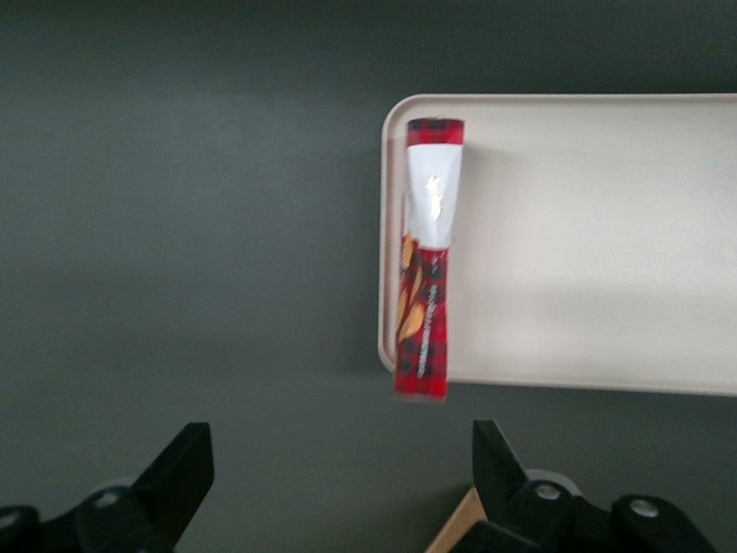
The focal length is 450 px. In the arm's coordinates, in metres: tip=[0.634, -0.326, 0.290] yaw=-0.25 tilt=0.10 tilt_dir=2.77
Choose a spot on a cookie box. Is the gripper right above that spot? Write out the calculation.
Cookie box: at (426, 288)
Spot straight below the gripper: (386, 293)
Offset right in the picture ≈ 0.036 m
Offset up in the picture ≈ 0.022 m
Picture right, in the arm's axes = (cos(yaw), sin(yaw)) = (cos(-0.25), sin(-0.25)) = (0.969, -0.247)
Picture up, in the arm's axes = (-sin(yaw), cos(yaw)) = (0.247, 0.969)
Move = offset right × picture right + offset up × picture up = 0.036 × (0.969, -0.247) + 0.022 × (0.247, 0.969) = (0.040, 0.012) m
Target = tip + move = (0.634, -0.326) + (0.040, 0.012) = (0.674, -0.314) m
Distance to move = √(0.040² + 0.012²) = 0.042 m
Lined up (within 0.02 m)? 0.042 ≥ 0.02, so no
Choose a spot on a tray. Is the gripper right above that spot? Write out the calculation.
Tray: at (598, 254)
Spot straight below the gripper: (386, 293)
Offset right in the picture ≈ 0.194 m
Offset up in the picture ≈ 0.038 m
Picture right, in the arm's axes = (cos(yaw), sin(yaw)) = (cos(-0.25), sin(-0.25)) = (0.969, -0.247)
Picture up, in the arm's axes = (-sin(yaw), cos(yaw)) = (0.247, 0.969)
Move = offset right × picture right + offset up × picture up = 0.194 × (0.969, -0.247) + 0.038 × (0.247, 0.969) = (0.197, -0.011) m
Target = tip + move = (0.634, -0.326) + (0.197, -0.011) = (0.831, -0.337) m
Distance to move = √(0.197² + (-0.011)²) = 0.197 m
Lined up (within 0.02 m)? 0.197 ≥ 0.02, so no
